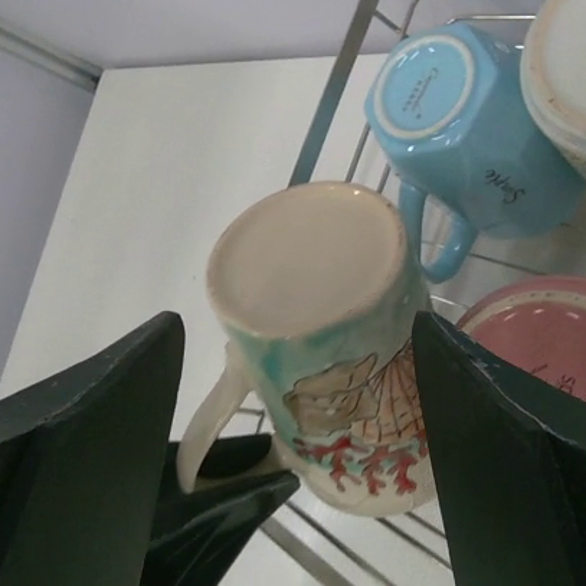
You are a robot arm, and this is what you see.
Input: Moving a pointer leftward across the image, is the light blue cup at [462, 143] reached after the mug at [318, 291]?
Output: no
Input: Seen by the camera, which item is not farther right, the mug or the pink cup at [585, 334]?
Output: the mug
Input: After rotating the image 360 degrees, is the light blue cup at [462, 143] on the right or left of the pink cup at [585, 334]?
Output: left
